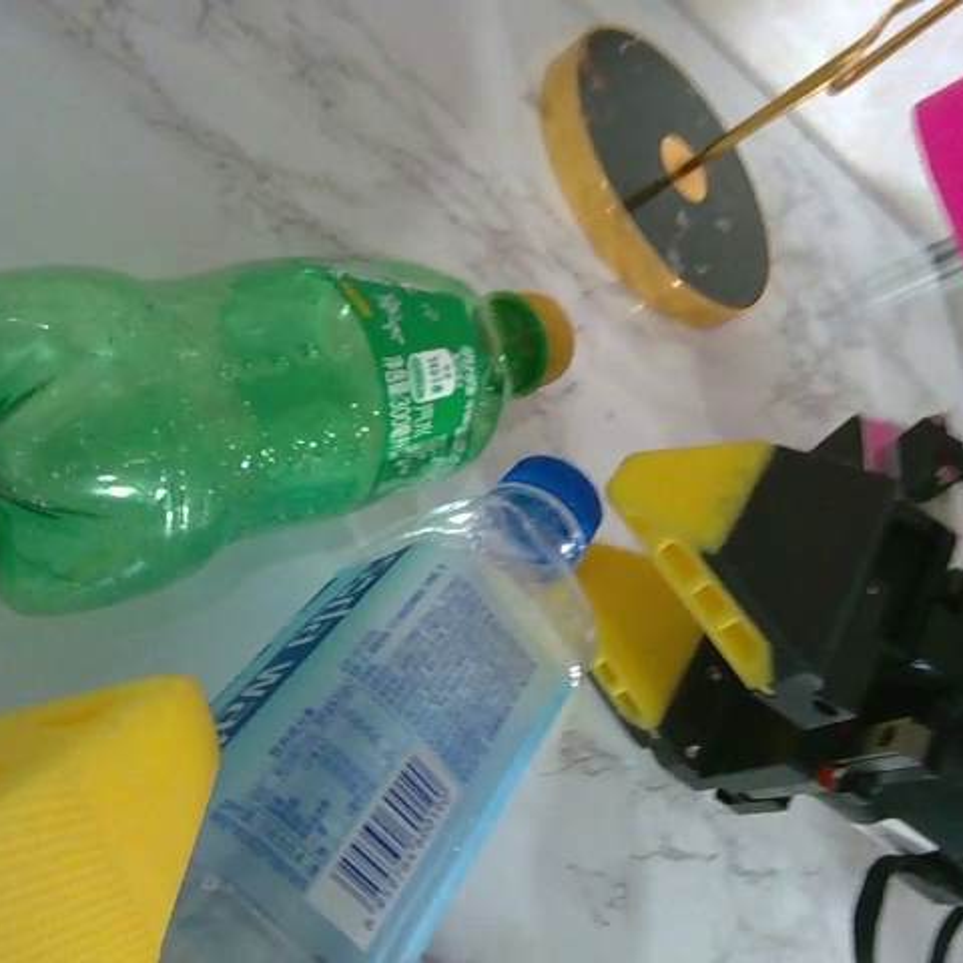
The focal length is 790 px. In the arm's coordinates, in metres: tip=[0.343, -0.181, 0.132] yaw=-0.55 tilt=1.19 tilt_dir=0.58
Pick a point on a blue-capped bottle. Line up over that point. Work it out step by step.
Blue-capped bottle: at (382, 731)
Going straight down, the gripper lands at: (329, 765)
Gap right in the picture: about 0.010 m
Gap up in the picture: about 0.007 m
Picture right, in the arm's axes = (cos(yaw), sin(yaw)) = (cos(-0.55), sin(-0.55)) = (0.853, -0.523)
Picture up, in the arm's axes = (-sin(yaw), cos(yaw)) = (0.523, 0.853)
Move = gap right * picture right + gap up * picture up = 0.010 * (0.853, -0.523) + 0.007 * (0.523, 0.853) = (0.012, 0.001) m
Goal = tip + move = (0.343, -0.181) + (0.012, 0.001) = (0.355, -0.180) m
Length of the move = sqrt(0.012^2 + 0.001^2) = 0.012 m
Lined up already (within 0.02 m)? 0.012 < 0.02, so yes
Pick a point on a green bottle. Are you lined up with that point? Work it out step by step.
Green bottle: at (145, 422)
Going straight down, the gripper lands at: (329, 765)
Gap right in the picture: about -0.043 m
Gap up in the picture: about 0.050 m
Picture right, in the arm's axes = (cos(yaw), sin(yaw)) = (cos(-0.55), sin(-0.55)) = (0.853, -0.523)
Picture up, in the arm's axes = (-sin(yaw), cos(yaw)) = (0.523, 0.853)
Move = gap right * picture right + gap up * picture up = -0.043 * (0.853, -0.523) + 0.050 * (0.523, 0.853) = (-0.011, 0.065) m
Goal = tip + move = (0.343, -0.181) + (-0.011, 0.065) = (0.332, -0.116) m
Length of the move = sqrt((-0.011)^2 + 0.065^2) = 0.066 m
Lined up (within 0.02 m)? 0.066 >= 0.02, so no
